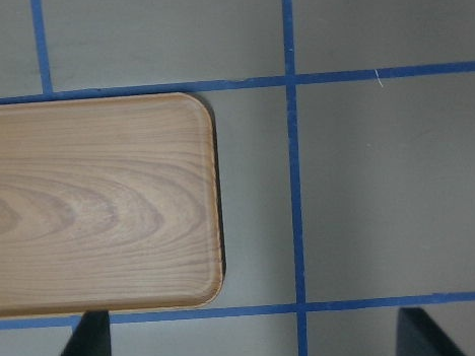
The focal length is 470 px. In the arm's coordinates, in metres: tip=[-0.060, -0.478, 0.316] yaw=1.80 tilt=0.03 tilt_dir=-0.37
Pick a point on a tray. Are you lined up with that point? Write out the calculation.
Tray: at (59, 206)
Spot straight below the gripper: (232, 166)
Offset right in the picture ~ -0.178 m
Offset up in the picture ~ -0.041 m
Picture right, in the arm's axes = (cos(yaw), sin(yaw)) = (cos(1.80), sin(1.80)) = (-0.227, 0.974)
Picture up, in the arm's axes = (-sin(yaw), cos(yaw)) = (-0.974, -0.227)
Move = offset right * picture right + offset up * picture up = -0.178 * (-0.227, 0.974) + (-0.041) * (-0.974, -0.227) = (0.080, -0.164) m
New position = tip + move = (-0.060, -0.478) + (0.080, -0.164) = (0.020, -0.642) m
Length of the move = sqrt(0.080**2 + (-0.164)**2) = 0.182 m
Lined up (within 0.02 m)? 0.182 >= 0.02, so no
